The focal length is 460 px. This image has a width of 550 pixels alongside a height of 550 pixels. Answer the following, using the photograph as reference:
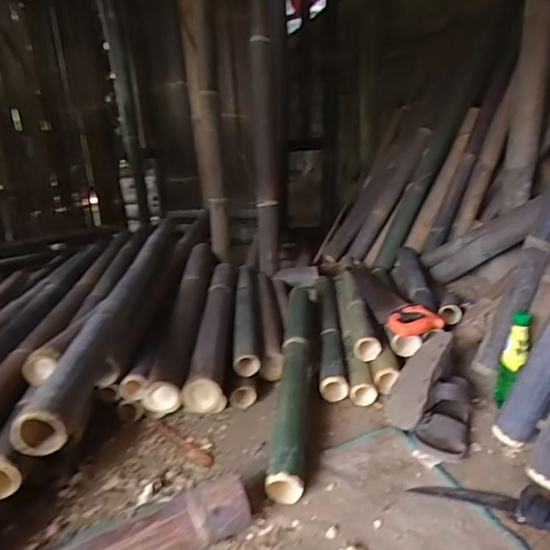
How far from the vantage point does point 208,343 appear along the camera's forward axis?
1031 mm

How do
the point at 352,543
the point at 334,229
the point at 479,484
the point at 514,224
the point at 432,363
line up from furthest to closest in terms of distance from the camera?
the point at 334,229 → the point at 514,224 → the point at 432,363 → the point at 479,484 → the point at 352,543

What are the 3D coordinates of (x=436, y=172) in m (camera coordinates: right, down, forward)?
(0.594, -0.375, 1.672)

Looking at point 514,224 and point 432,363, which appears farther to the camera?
point 514,224

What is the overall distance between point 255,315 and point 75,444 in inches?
19.67

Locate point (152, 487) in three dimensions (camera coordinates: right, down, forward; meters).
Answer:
(-0.211, 0.367, 0.785)

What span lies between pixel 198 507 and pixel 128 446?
1.024 feet

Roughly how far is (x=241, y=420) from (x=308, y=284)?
66.8 cm

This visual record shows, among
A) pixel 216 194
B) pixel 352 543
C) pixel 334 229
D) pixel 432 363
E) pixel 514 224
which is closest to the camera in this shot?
pixel 352 543

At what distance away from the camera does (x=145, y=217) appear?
257.4cm

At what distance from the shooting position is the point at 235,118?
7.323ft

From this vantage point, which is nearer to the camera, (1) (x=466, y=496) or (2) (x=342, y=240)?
(1) (x=466, y=496)

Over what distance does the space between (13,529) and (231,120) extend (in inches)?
75.44

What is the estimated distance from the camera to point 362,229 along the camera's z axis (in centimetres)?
175.4

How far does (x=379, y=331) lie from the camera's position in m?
1.09

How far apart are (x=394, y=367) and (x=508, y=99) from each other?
3.378 ft

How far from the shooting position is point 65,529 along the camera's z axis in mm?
738

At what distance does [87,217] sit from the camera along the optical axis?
88.12 inches

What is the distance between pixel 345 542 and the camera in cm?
69.0

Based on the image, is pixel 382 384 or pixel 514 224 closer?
pixel 382 384

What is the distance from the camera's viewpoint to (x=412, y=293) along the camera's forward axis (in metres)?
1.29

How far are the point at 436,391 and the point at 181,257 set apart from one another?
1062mm

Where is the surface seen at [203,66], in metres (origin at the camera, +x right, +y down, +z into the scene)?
(-0.310, -0.899, 1.963)
